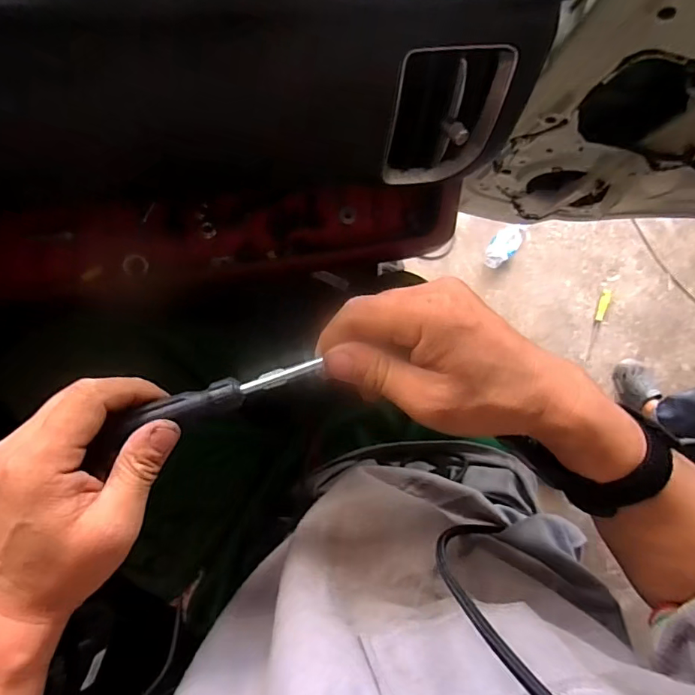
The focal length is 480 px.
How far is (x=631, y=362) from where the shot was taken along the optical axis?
1697mm

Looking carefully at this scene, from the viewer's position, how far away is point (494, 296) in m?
1.723

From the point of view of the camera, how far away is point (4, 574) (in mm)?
237

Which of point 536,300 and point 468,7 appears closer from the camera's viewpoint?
point 468,7

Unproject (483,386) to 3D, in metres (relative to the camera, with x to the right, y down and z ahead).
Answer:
(0.068, 0.019, 0.238)

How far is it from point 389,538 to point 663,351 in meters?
1.828

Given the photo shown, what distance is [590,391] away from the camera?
0.846ft

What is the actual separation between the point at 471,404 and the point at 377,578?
0.160m

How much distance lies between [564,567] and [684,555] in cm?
10.9

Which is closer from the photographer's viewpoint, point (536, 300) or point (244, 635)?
point (244, 635)

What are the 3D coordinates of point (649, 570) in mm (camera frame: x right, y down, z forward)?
(191, 141, 303)

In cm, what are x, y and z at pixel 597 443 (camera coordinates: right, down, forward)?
(13.2, 5.1, 25.4)

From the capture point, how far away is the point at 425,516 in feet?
1.182

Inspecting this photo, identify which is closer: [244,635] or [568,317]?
[244,635]

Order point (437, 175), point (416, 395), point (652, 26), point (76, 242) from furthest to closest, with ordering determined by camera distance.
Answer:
1. point (652, 26)
2. point (76, 242)
3. point (437, 175)
4. point (416, 395)

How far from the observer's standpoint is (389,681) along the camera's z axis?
0.753 ft

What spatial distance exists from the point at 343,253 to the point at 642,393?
157.6cm

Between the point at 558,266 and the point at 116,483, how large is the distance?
1.680 metres

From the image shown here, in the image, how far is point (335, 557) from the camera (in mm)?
334

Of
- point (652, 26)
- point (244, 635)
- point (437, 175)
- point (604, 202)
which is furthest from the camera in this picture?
point (604, 202)

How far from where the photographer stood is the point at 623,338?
176.0 cm

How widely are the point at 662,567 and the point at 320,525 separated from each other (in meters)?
0.221

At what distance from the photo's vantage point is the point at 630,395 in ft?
5.531
